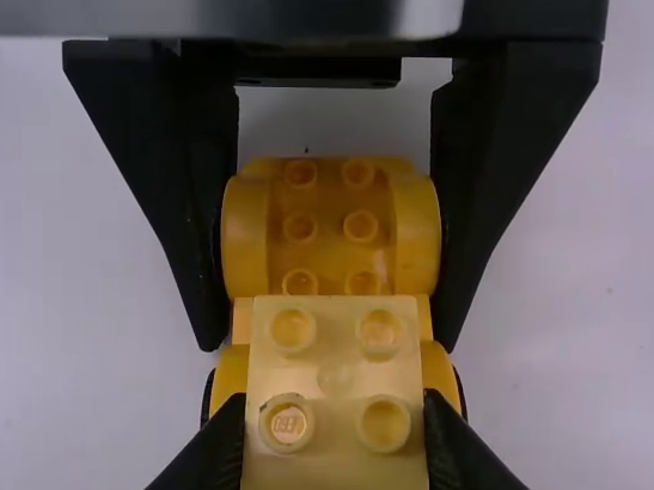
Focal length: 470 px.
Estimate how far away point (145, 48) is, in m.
0.09
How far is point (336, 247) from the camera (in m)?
0.11
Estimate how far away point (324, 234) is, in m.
0.12
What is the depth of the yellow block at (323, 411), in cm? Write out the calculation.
Actual size ≈ 3.1 cm
Edge pixels: (246, 411), (421, 411)
Apparent size = 421 - 246 = 175 px
Depth = focal length * actual size / apparent size = 470 * 3.1 / 175 = 8.3 cm
